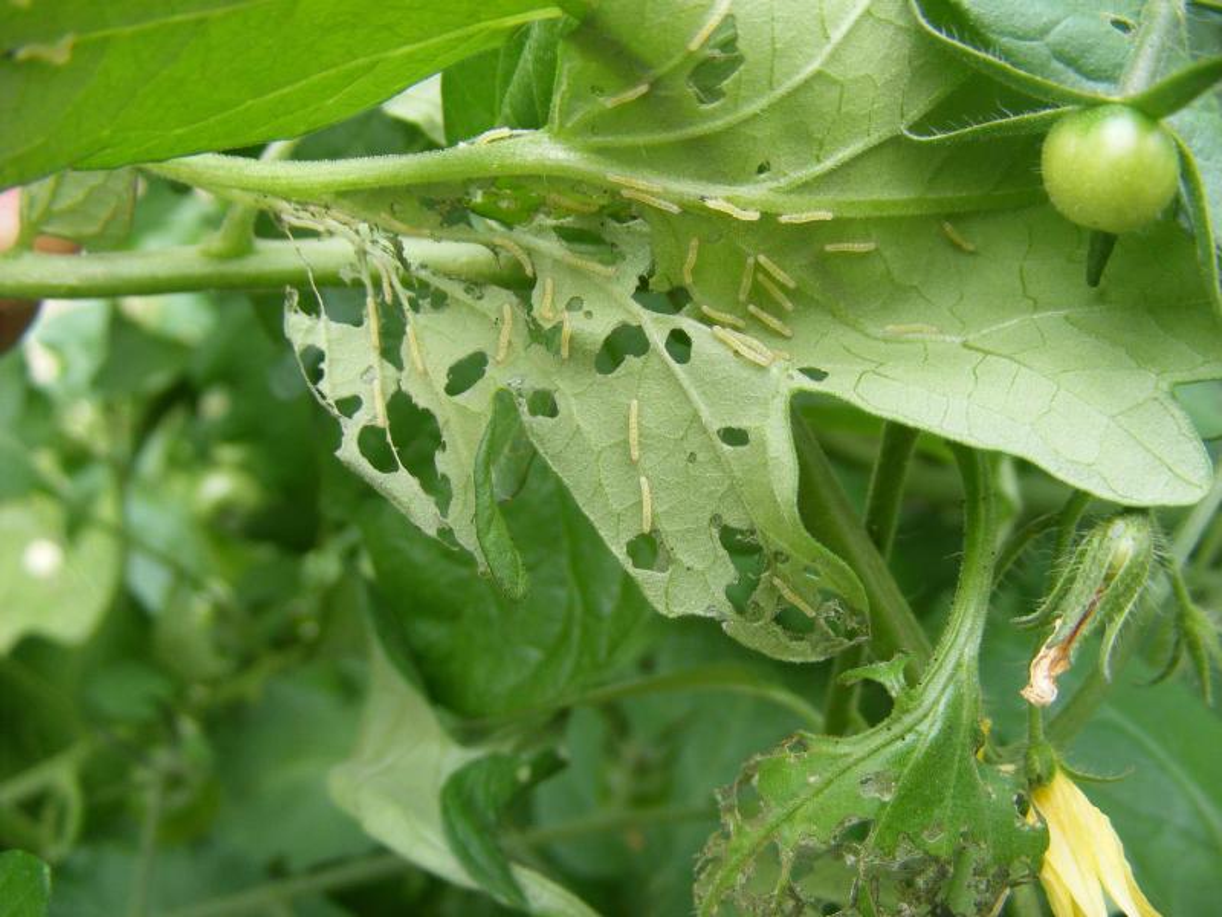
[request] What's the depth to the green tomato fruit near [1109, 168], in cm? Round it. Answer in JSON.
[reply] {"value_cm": 19}
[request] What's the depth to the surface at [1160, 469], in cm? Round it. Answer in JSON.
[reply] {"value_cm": 20}
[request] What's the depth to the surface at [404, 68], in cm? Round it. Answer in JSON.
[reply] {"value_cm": 21}
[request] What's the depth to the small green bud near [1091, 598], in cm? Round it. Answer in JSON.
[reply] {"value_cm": 20}
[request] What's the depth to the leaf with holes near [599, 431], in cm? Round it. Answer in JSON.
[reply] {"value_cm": 22}
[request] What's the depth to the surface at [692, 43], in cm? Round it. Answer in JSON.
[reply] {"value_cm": 21}
